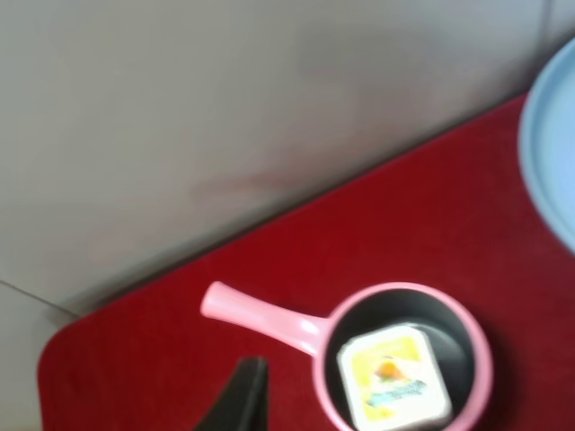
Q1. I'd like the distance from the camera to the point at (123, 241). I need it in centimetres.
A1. The depth is 41.9 centimetres.

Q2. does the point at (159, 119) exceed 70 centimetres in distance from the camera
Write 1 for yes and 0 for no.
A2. 0

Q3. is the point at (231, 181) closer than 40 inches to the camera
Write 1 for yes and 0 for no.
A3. 1

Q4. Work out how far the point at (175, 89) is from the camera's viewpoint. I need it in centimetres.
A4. It's roughly 33.2 centimetres from the lens.

